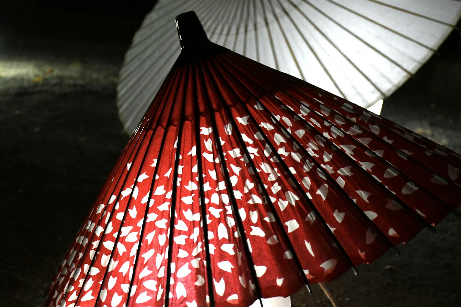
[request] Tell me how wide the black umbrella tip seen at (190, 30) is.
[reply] 0.05 m
